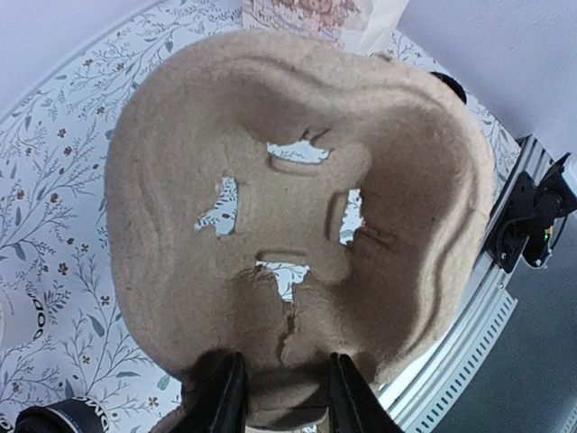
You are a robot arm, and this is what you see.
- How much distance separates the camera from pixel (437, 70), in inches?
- 19.6 inches
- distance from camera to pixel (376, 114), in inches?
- 2.9 inches
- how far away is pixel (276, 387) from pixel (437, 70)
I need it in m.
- 0.600 metres
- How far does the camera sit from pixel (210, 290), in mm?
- 102 millimetres
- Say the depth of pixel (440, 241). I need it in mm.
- 81 millimetres
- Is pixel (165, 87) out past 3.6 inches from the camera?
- Nope
